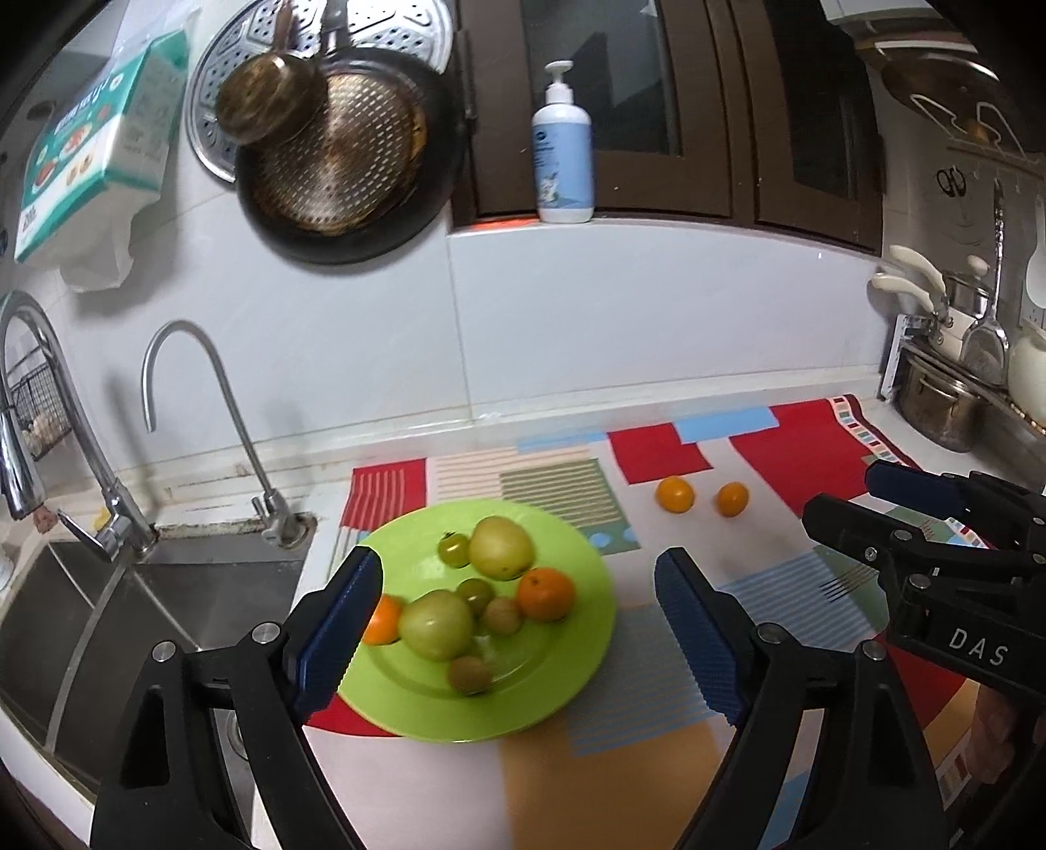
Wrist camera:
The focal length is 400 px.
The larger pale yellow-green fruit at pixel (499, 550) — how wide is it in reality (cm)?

About 4.9 cm

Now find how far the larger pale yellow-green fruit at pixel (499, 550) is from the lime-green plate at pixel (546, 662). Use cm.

About 8.8 cm

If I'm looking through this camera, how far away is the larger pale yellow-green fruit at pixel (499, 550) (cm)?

About 28.4 cm

